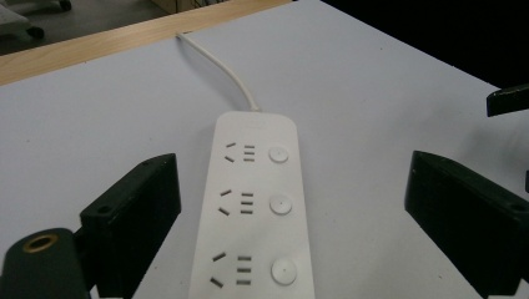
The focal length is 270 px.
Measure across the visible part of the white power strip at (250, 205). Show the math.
Real size ≈ 6.5 cm
Edges: (203, 205), (303, 205)
Apparent size = 303 − 203 = 100 px
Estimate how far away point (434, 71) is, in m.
0.375
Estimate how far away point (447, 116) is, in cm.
31.1
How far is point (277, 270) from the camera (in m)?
0.150
